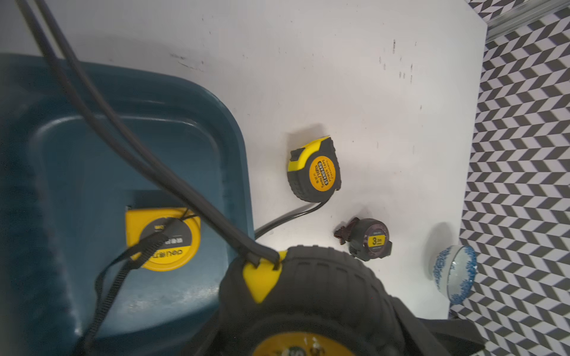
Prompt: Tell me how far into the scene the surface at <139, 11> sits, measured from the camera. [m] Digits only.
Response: 0.190

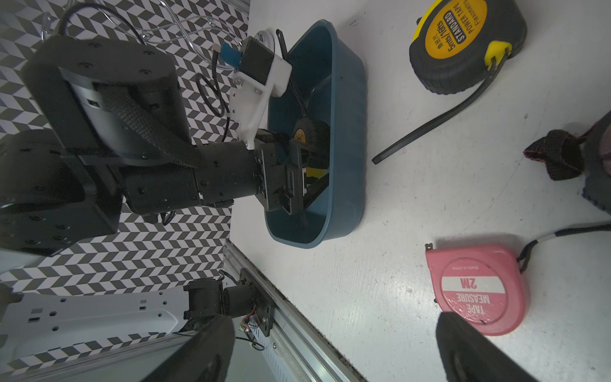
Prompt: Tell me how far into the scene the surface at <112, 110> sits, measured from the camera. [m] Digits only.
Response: 0.125

